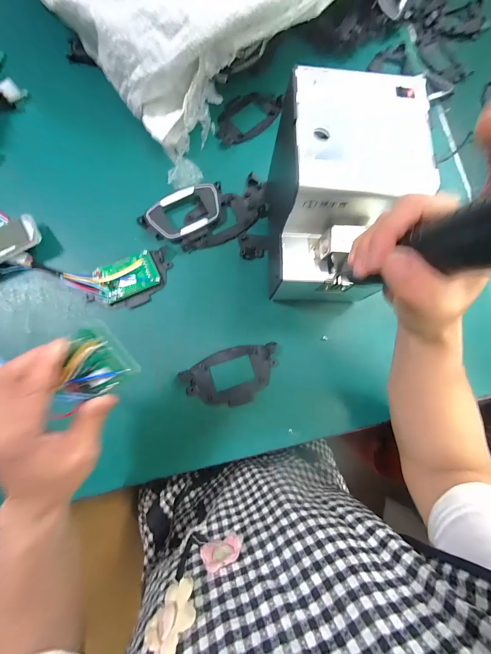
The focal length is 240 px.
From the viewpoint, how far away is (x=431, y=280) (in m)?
0.129

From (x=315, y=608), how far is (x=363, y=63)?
2.306 feet

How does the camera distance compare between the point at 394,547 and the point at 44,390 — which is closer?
the point at 44,390

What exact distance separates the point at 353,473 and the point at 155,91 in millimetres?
931

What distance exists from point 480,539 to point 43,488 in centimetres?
32.5

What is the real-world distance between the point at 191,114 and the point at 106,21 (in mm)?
115

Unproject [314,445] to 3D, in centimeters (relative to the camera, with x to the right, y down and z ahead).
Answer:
(13.4, 23.1, 47.4)

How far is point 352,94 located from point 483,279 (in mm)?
196

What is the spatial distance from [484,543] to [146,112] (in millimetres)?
575

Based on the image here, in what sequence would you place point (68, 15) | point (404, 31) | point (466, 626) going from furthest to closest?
point (404, 31) > point (68, 15) > point (466, 626)

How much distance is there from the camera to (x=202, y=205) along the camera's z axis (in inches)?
13.48

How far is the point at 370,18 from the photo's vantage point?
38.4 cm

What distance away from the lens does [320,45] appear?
0.391 metres

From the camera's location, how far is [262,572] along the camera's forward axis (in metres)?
0.206

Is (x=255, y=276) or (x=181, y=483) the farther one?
(x=181, y=483)

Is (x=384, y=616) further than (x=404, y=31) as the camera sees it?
No

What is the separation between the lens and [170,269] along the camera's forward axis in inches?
12.83

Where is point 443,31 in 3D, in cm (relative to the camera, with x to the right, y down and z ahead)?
(35.4, -52.8, 43.6)

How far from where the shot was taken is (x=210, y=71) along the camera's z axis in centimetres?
30.4

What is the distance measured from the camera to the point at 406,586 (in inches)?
7.16

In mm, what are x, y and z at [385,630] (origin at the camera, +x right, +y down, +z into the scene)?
(89, 193, 155)

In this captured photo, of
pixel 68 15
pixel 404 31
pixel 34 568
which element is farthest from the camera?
pixel 404 31

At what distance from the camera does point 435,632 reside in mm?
152
